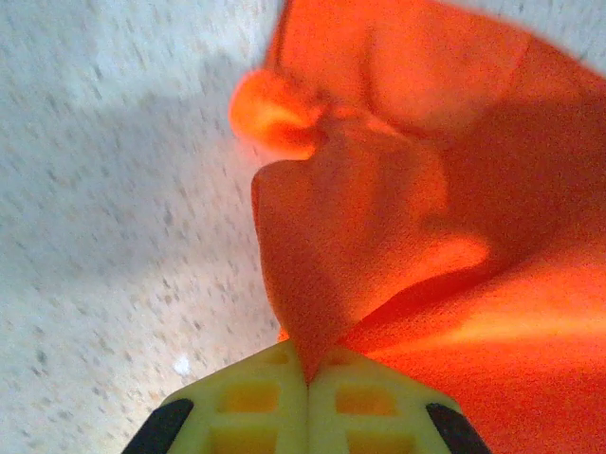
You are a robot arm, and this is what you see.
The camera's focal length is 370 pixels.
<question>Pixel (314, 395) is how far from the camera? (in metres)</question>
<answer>Maybe 0.066 metres.</answer>
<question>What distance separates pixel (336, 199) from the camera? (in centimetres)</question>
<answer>Looks like 15.8 centimetres.</answer>
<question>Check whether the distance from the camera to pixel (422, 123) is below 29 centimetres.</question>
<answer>yes</answer>
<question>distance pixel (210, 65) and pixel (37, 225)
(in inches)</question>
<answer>Just about 4.6 inches.</answer>
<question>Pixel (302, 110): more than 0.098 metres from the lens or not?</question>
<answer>yes</answer>
